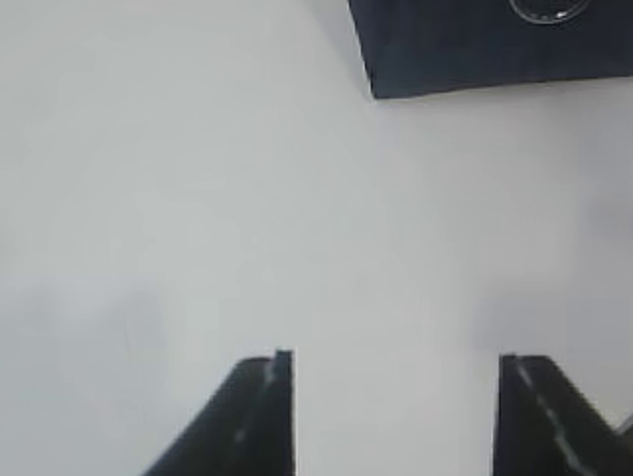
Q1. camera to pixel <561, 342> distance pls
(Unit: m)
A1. 0.357 metres

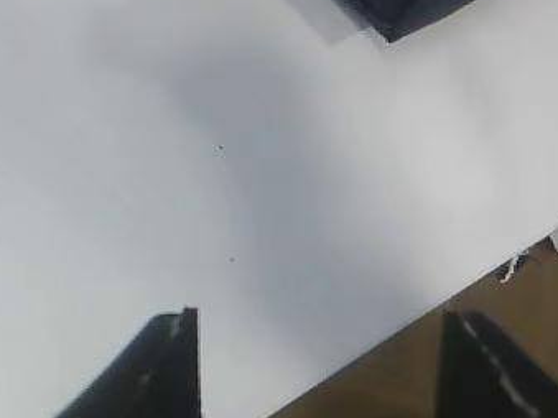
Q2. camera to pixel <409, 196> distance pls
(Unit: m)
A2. 0.344 metres

